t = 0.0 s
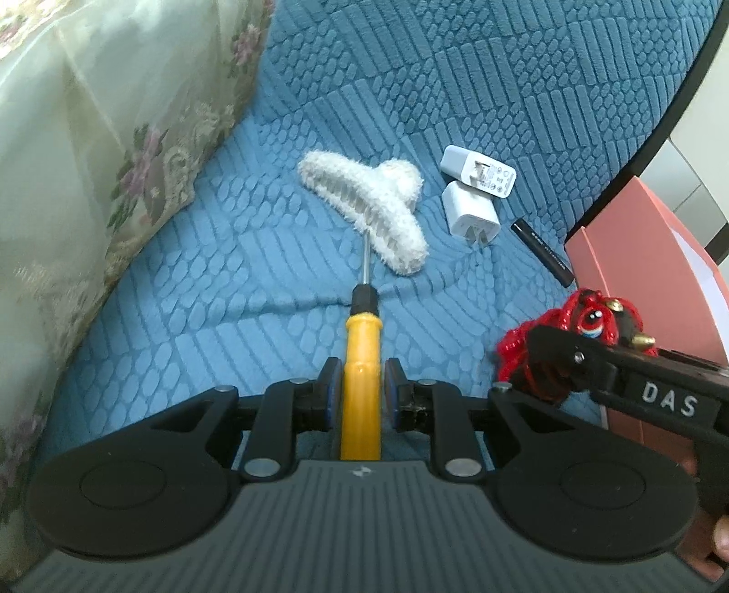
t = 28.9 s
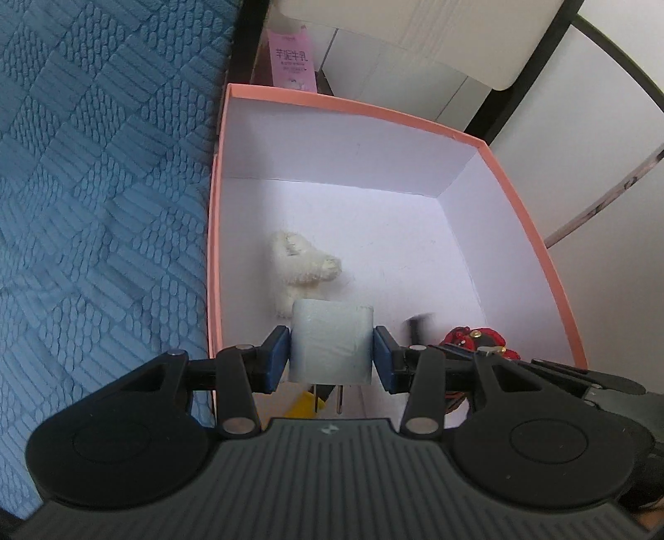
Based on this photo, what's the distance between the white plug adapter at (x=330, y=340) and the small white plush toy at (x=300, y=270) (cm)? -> 8.6
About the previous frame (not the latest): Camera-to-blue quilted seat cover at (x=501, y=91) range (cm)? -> 24.1
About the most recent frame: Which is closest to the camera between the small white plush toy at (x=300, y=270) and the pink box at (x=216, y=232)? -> pink box
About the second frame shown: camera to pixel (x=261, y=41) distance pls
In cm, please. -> 21.5
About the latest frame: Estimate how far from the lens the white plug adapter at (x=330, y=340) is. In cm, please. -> 14.3
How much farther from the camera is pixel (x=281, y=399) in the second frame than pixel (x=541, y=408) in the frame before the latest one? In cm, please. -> 14.6
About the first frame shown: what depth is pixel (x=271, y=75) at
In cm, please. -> 24.3
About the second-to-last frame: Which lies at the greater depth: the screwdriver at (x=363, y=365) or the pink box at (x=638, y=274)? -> pink box
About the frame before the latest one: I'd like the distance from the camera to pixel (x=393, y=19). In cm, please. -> 20.5
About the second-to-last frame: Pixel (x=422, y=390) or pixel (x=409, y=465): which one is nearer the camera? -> pixel (x=409, y=465)
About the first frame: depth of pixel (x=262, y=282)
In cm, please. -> 18.9
